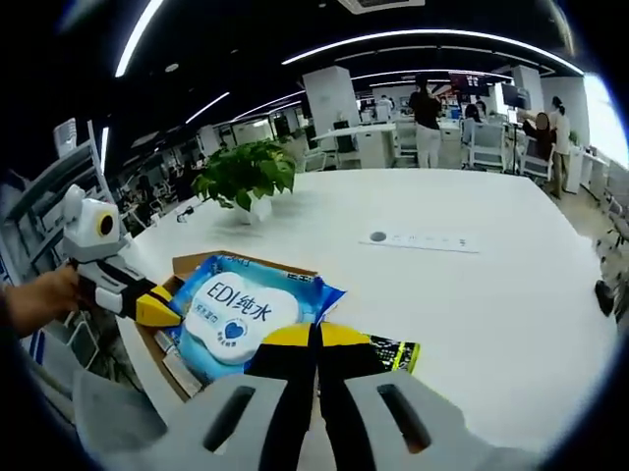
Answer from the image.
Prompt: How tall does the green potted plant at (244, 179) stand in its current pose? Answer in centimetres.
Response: Approx. 26.5cm.

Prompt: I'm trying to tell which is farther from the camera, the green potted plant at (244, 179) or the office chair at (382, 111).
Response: The office chair.

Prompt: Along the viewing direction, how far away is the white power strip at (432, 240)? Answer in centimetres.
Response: Approx. 42.9cm.

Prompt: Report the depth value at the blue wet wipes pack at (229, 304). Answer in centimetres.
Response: Approx. 15.0cm.

